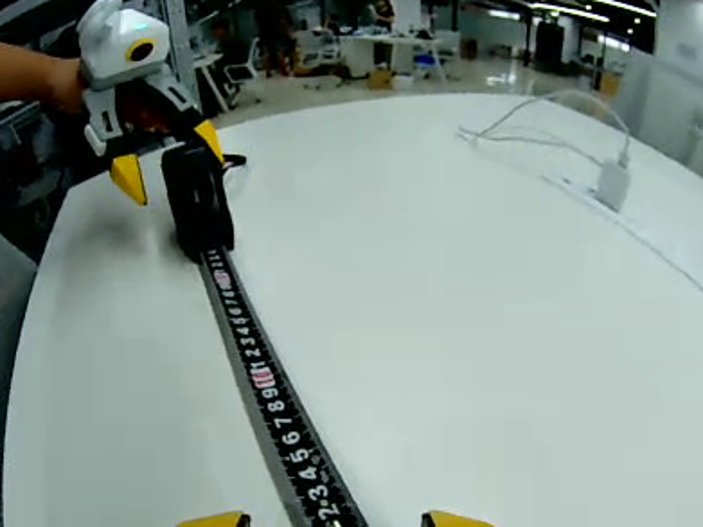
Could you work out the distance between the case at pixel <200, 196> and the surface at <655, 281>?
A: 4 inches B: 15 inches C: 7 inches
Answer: B
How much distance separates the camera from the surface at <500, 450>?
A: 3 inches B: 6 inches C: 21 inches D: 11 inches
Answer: B
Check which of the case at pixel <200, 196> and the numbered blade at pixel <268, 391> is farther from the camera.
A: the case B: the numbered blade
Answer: A
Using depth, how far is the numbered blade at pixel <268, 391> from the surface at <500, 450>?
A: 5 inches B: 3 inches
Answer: A
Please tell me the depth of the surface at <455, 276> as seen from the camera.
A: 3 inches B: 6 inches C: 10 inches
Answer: C
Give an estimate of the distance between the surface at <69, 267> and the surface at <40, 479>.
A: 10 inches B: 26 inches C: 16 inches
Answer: A
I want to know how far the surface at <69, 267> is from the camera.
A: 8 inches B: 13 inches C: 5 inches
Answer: B
